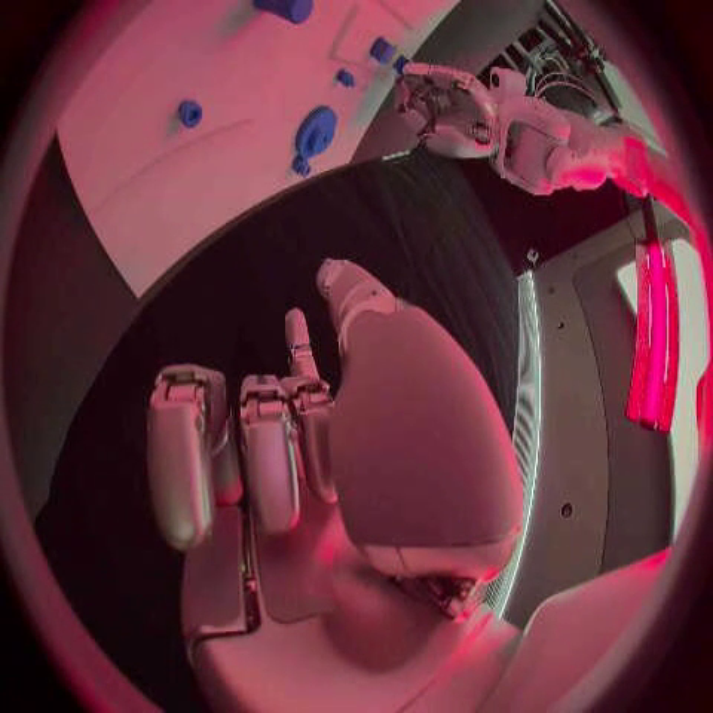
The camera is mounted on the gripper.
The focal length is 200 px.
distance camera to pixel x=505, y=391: 1143 mm
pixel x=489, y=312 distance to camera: 1172 mm
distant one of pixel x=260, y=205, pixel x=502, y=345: Pixel x=502, y=345
